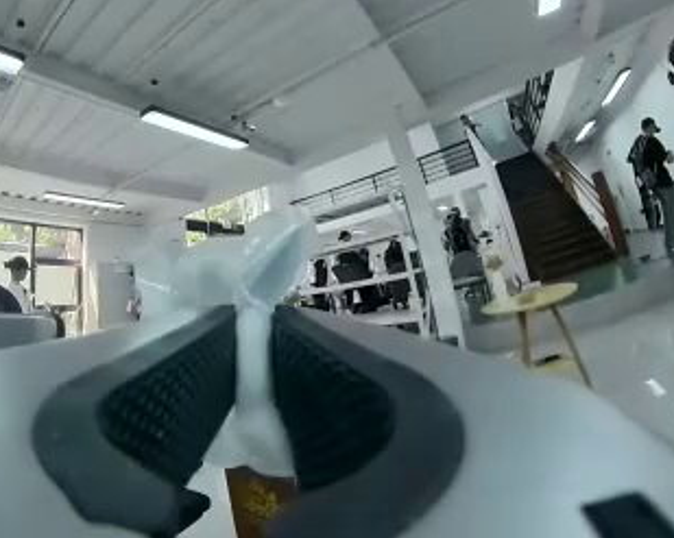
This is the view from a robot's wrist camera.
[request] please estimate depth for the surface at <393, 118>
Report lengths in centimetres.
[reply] 360.2 centimetres.
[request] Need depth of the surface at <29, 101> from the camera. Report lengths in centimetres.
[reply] 179.9 centimetres.
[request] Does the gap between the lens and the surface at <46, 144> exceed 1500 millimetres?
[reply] Yes.
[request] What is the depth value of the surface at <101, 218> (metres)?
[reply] 4.557 metres.
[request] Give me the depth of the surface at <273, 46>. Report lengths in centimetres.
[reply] 204.9 centimetres.
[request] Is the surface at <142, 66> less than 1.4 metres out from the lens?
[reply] No.
